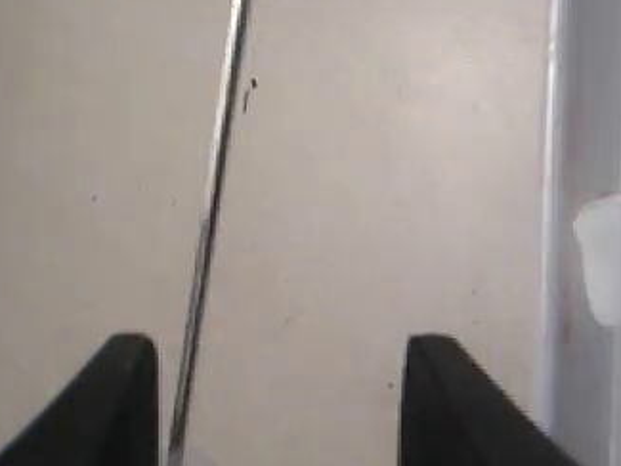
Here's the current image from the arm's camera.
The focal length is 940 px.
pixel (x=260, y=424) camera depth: 33.6 centimetres.
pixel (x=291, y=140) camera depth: 31.5 centimetres.
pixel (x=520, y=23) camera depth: 22.6 centimetres.
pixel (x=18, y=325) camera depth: 57.7 centimetres.
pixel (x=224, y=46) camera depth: 35.4 centimetres.
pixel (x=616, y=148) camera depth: 20.1 centimetres.
